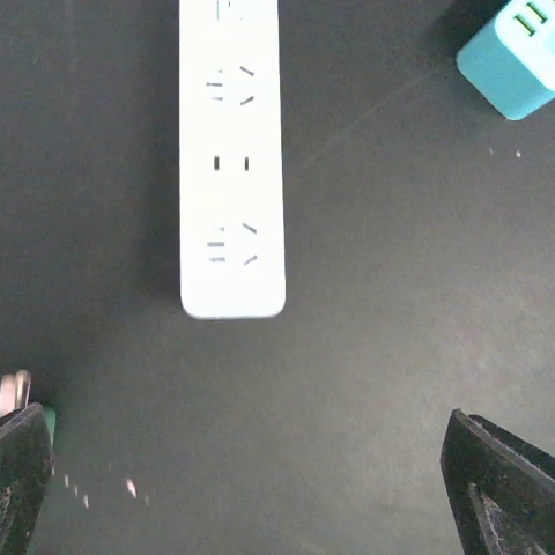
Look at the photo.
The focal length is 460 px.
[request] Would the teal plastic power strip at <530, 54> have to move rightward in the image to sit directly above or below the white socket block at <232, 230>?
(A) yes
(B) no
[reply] B
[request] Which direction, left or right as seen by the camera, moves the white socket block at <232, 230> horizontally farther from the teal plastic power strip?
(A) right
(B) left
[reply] B
